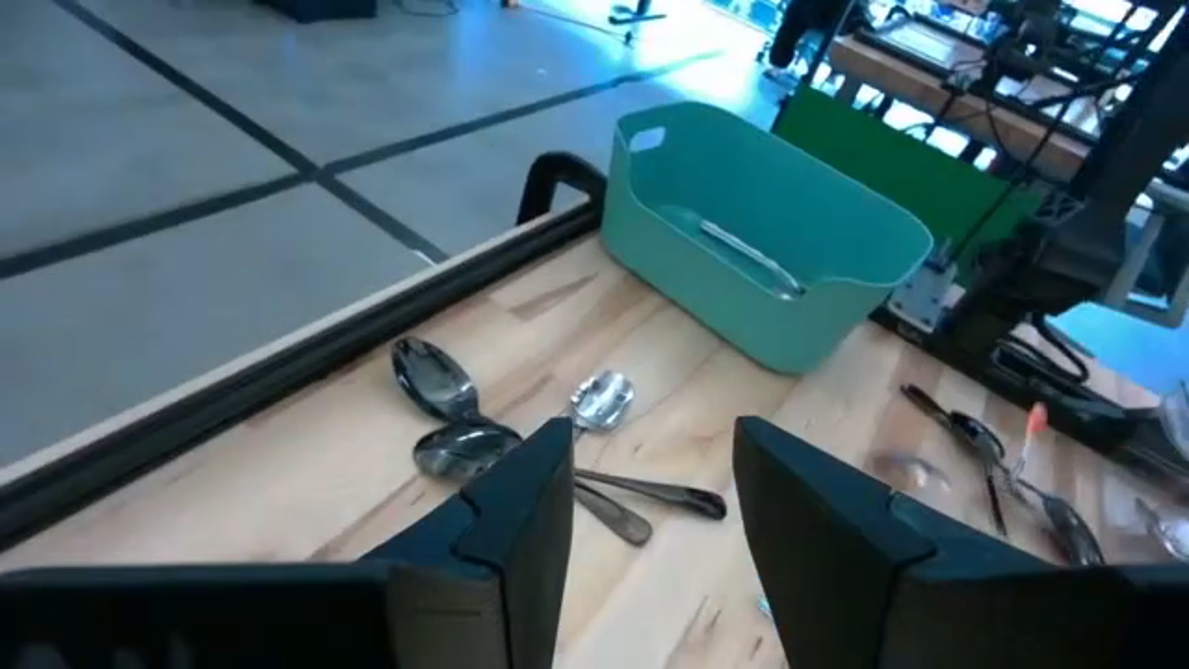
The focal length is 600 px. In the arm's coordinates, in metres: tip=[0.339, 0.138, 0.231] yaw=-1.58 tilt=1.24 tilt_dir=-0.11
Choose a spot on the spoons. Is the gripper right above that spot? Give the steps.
Spoons: pixel (446, 380)
Where the gripper would land: below the picture
Offset right in the picture ≈ -0.055 m
Offset up in the picture ≈ 0.211 m
Picture right, in the arm's axes = (cos(yaw), sin(yaw)) = (cos(-1.58), sin(-1.58)) = (-0.009, -1.000)
Picture up, in the arm's axes = (-sin(yaw), cos(yaw)) = (1.000, -0.009)
Move = offset right · picture right + offset up · picture up = -0.055 · (-0.009, -1.000) + 0.211 · (1.000, -0.009) = (0.211, 0.053) m
Target = tip + move = (0.339, 0.138) + (0.211, 0.053) = (0.550, 0.191) m
Distance to move = √(0.211² + 0.053²) = 0.218 m
Lined up (within 0.02 m)? 0.218 ≥ 0.02, so no
